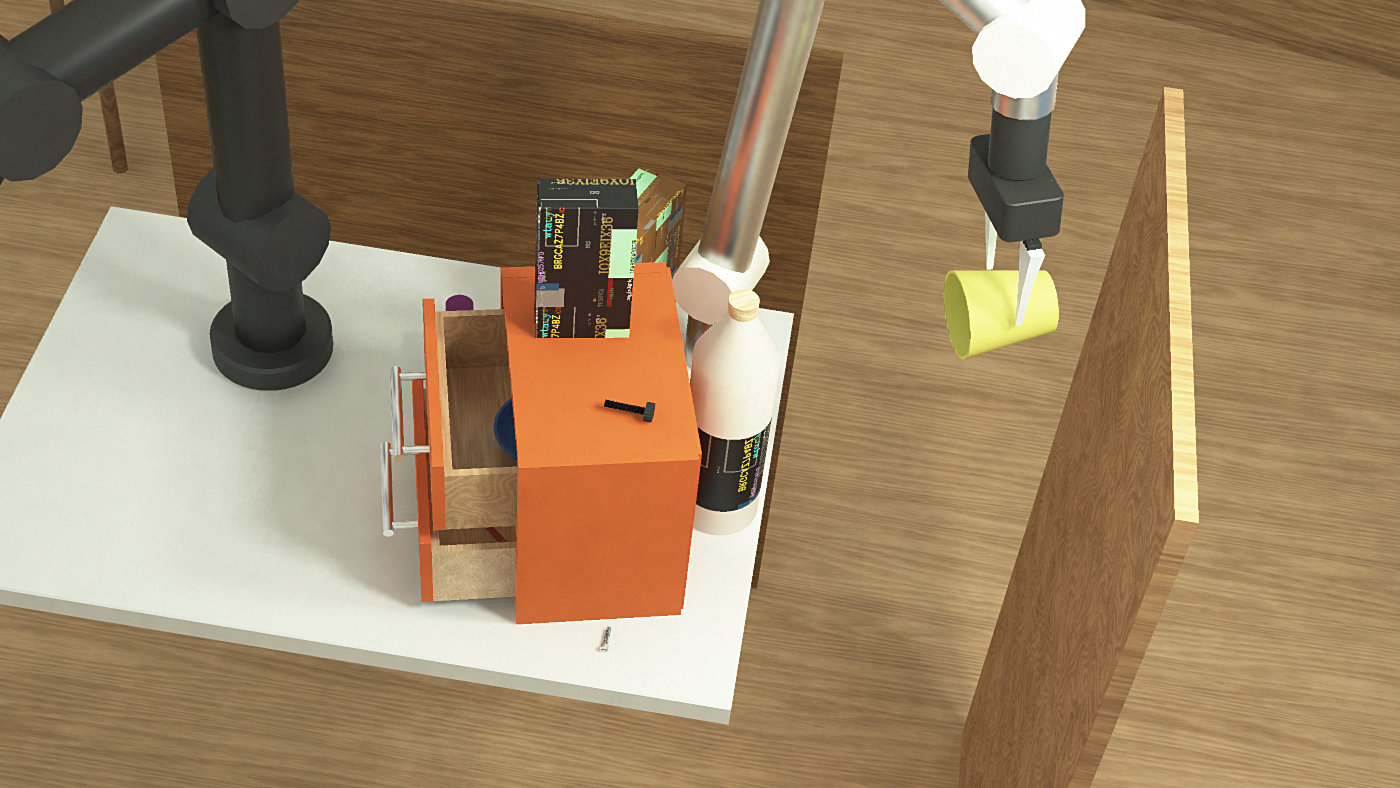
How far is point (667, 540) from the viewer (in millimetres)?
1979

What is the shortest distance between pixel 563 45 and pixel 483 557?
2.372 feet

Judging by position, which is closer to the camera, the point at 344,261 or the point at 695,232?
the point at 344,261

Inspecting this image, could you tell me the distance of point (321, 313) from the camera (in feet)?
7.473

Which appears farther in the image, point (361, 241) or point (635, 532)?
point (361, 241)

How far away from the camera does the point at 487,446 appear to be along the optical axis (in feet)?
6.670

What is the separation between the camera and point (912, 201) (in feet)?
12.422

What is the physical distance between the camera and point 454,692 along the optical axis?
2960 mm

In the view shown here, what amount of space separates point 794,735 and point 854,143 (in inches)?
53.86

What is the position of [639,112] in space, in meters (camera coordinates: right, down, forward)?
(-0.075, -0.348, 2.482)

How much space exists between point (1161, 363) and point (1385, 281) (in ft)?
6.783

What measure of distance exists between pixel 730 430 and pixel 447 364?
0.311 meters

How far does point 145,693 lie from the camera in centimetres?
291.8

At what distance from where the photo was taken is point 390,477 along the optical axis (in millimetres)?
2079

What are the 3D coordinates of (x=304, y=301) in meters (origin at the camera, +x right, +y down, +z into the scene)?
(-0.451, -0.105, 2.289)

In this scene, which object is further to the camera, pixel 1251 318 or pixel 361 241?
pixel 1251 318

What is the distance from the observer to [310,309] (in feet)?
7.483
